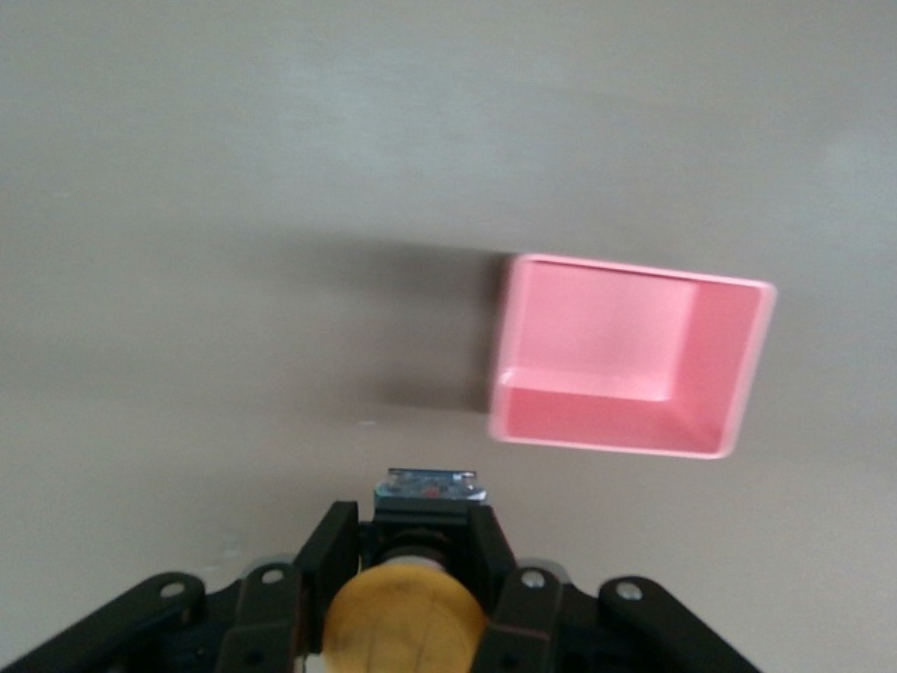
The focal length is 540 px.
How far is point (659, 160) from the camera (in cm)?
34.4
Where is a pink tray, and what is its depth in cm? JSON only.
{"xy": [624, 358], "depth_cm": 37.6}
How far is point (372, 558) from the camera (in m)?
0.15
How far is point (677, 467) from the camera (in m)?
0.41
